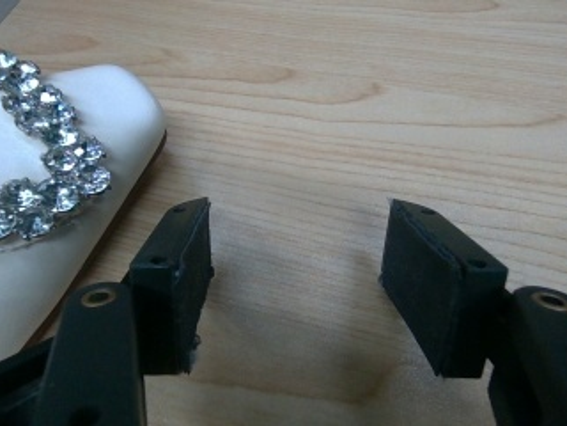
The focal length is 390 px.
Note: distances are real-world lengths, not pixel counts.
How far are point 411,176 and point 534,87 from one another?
0.067 metres

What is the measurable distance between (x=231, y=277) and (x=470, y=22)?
0.491 feet

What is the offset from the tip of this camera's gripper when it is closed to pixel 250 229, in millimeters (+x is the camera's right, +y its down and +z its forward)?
(-12, -1, 6)

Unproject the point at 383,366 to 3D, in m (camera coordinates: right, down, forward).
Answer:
(0.026, 0.040, 0.102)

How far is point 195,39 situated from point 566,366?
159 millimetres

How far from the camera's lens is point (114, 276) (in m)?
0.108

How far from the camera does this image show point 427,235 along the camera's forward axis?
78mm

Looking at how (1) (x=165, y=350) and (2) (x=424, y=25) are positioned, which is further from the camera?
(2) (x=424, y=25)

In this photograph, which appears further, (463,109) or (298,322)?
(463,109)

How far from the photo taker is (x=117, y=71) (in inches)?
4.26

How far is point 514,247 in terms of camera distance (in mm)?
119

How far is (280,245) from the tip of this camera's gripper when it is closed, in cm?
0.6

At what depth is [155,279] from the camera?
0.066 metres

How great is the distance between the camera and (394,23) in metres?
0.167

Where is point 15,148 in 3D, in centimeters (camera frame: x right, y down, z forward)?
(-6.1, -1.5, 8.3)

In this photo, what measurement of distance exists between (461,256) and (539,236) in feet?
0.227

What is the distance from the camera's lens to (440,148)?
5.35 inches

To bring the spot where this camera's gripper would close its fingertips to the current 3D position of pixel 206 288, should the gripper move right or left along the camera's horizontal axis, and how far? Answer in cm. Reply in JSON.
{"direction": "left", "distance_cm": 2.3}

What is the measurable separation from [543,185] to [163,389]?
13.2 centimetres

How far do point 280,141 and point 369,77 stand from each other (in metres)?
0.047

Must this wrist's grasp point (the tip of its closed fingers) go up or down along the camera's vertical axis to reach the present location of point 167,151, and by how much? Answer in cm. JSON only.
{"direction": "up", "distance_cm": 2.8}

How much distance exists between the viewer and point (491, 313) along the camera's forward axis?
69mm

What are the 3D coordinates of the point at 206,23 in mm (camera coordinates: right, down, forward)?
(-33, -81, 163)

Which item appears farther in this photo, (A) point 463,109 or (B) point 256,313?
(A) point 463,109

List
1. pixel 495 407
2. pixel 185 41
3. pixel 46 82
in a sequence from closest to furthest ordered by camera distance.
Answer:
pixel 495 407
pixel 46 82
pixel 185 41

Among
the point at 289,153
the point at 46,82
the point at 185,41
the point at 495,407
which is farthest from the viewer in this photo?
the point at 185,41

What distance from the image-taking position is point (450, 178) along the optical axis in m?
0.130
